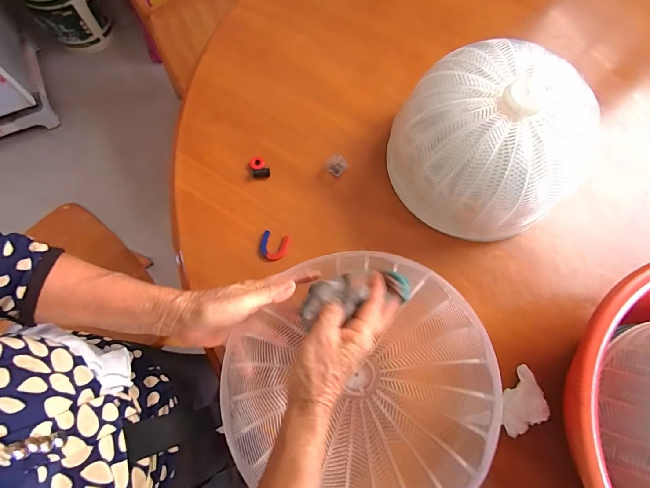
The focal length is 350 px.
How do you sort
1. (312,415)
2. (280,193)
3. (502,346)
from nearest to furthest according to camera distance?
(312,415), (502,346), (280,193)

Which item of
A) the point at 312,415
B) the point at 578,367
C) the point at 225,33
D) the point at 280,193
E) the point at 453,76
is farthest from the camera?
the point at 225,33

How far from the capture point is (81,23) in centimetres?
138.0

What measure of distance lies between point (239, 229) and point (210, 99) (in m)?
0.23

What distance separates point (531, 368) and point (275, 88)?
54.0 cm

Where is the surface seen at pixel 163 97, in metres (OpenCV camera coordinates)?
(-0.698, -0.631, 1.526)

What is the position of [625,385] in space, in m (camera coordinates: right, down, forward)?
(0.306, 0.144, 0.360)

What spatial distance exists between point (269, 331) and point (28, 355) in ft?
0.72

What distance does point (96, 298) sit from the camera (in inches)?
12.06

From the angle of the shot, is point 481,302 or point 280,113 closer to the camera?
point 481,302

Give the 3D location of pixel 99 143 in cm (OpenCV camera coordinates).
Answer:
(-97.4, -43.1, 152.4)

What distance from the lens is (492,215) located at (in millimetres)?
422

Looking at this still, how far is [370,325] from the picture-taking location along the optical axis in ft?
1.11

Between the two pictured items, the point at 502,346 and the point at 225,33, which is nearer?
the point at 502,346

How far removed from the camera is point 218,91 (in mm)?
565

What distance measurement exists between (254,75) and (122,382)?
476 mm

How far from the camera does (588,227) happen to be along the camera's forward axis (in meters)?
0.50

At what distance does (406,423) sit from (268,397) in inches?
6.23

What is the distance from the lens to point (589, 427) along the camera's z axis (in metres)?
0.34

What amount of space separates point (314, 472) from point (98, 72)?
1791mm

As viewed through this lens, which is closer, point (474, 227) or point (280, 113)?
point (474, 227)

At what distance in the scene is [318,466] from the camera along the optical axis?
278 mm

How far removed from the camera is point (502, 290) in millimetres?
481
